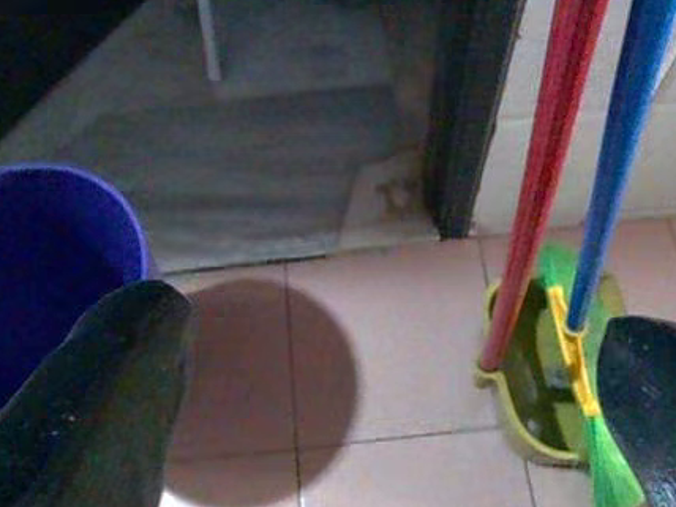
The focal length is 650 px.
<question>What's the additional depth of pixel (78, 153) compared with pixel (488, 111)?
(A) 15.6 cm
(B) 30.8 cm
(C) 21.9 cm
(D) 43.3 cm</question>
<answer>B</answer>
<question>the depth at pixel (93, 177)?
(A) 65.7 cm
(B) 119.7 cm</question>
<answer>A</answer>
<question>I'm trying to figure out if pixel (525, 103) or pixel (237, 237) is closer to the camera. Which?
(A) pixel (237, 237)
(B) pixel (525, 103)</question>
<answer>B</answer>
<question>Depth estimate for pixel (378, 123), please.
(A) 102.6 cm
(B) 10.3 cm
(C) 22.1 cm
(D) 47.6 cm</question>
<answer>A</answer>
